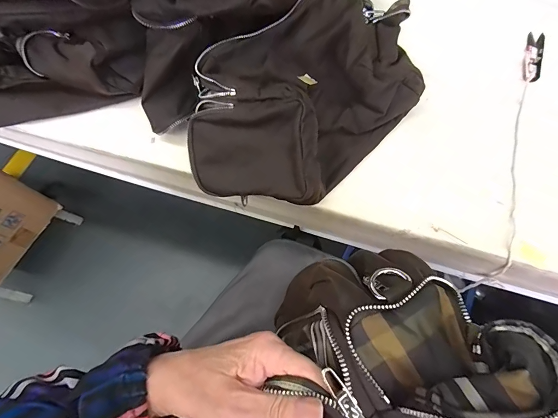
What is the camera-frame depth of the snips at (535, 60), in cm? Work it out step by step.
Edge pixels: (541, 33), (534, 82)
Real span parallel to the image plane ≈ 6.8 cm
Span in pixels = √((541 − 534)² + (82 − 33)²) = 49 px
Focal length ≈ 320 px
Depth = focal length × real span ÷ span in pixels = 320 × 6.8 ÷ 49 = 44.4 cm
